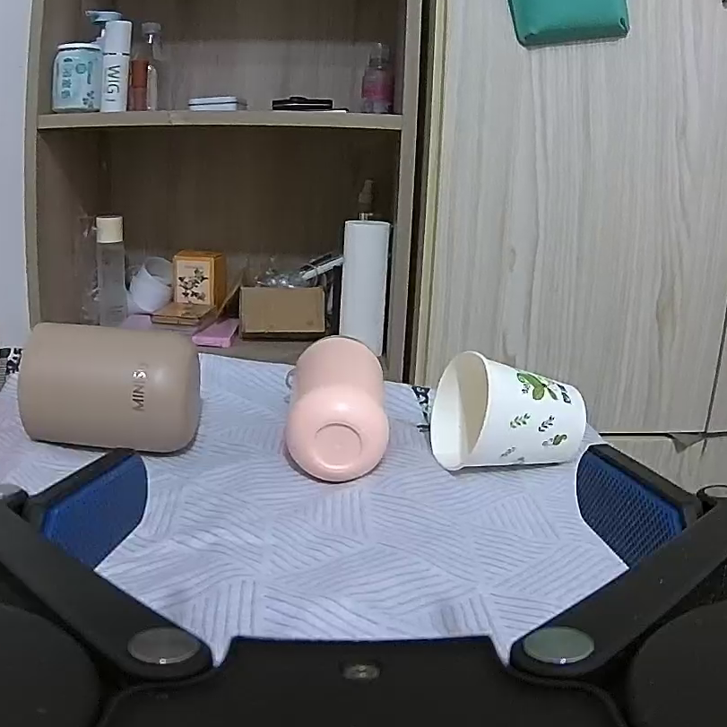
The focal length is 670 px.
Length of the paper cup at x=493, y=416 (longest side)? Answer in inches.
3.9 inches
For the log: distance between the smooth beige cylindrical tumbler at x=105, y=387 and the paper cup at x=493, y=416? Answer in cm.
22.4 centimeters
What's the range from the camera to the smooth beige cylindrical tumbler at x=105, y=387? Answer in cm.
36.5 centimeters
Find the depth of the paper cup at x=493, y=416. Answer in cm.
36.7 centimeters
